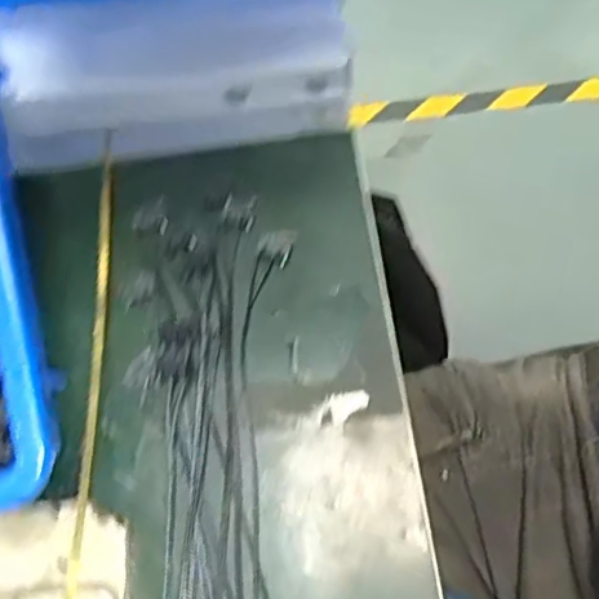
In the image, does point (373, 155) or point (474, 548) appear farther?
point (373, 155)

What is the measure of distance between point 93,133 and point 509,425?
36.2cm

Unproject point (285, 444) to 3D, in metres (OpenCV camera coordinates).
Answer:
(-0.007, 0.079, 0.395)

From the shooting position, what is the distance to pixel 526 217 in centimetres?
140.2

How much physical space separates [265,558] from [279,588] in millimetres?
16

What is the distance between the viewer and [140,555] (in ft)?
1.221

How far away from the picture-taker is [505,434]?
0.549 m

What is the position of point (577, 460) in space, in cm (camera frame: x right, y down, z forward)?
(20.2, 11.6, 52.6)

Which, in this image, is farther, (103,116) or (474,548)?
(474,548)

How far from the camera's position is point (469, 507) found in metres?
0.542

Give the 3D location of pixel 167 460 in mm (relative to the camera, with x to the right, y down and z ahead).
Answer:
(-71, 86, 391)

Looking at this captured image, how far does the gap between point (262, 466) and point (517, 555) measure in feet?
0.811

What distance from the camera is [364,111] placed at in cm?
131.2

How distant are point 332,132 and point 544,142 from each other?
99.6 cm

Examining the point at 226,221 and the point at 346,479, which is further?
the point at 226,221

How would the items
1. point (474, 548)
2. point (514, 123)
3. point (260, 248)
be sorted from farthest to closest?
point (514, 123) > point (474, 548) > point (260, 248)

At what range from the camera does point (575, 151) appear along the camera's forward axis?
1353 mm

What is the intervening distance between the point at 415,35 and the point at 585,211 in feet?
1.959

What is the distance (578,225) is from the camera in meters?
1.400

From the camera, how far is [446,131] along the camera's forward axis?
4.357ft

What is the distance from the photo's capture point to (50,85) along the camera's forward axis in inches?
17.20

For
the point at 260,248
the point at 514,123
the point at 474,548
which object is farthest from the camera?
the point at 514,123

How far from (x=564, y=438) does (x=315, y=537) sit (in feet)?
0.831
